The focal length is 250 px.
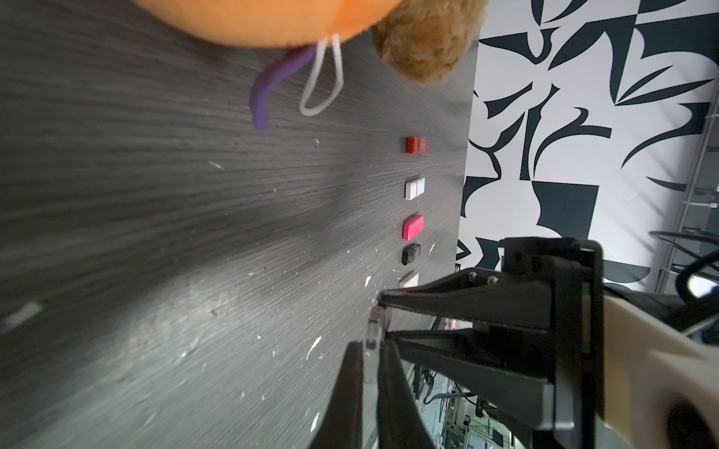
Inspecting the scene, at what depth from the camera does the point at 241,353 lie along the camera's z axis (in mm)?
119

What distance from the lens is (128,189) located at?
0.075m

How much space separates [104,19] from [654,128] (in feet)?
2.754

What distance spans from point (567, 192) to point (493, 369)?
0.683 metres

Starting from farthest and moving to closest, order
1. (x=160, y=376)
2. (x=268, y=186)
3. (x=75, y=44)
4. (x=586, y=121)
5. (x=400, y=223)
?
(x=586, y=121)
(x=400, y=223)
(x=268, y=186)
(x=160, y=376)
(x=75, y=44)

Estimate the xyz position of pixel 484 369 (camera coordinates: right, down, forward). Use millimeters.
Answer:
(53, 64, 113)

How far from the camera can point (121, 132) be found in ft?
0.238

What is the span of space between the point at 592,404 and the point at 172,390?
0.172 metres

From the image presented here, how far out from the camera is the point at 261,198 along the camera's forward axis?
118 millimetres

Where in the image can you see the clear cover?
(372, 335)

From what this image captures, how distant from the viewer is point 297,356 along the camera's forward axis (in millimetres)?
156

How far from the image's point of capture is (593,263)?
114 millimetres

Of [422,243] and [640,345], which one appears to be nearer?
[640,345]

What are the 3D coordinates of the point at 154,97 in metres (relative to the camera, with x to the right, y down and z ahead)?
(-0.066, -0.035, 0.078)

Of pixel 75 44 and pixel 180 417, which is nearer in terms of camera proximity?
pixel 75 44

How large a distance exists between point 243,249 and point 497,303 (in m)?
0.117

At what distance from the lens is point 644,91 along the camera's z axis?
0.533 meters

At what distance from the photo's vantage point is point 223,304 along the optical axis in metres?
0.107
